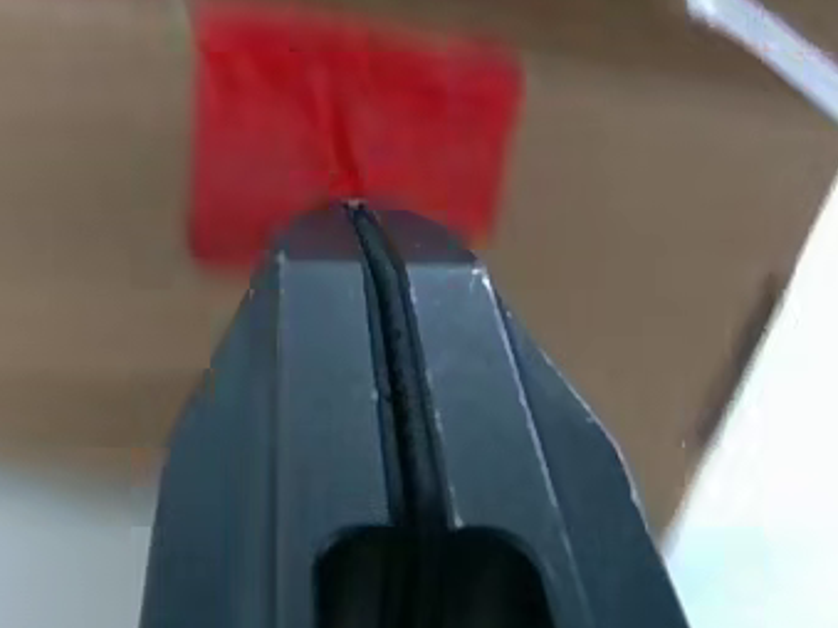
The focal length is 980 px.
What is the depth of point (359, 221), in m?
0.085
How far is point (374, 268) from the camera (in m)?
0.076
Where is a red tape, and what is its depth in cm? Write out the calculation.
Pixel: (320, 107)
Edges: (193, 132), (509, 140)
Size in the image = sqrt((509 - 193)^2 + (140 - 132)^2) = 316 px
Physical size: about 3.8 cm
Distance = focal length * physical size / size in the image = 980 * 3.8 / 316 = 11.8 cm
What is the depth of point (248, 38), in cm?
11.0
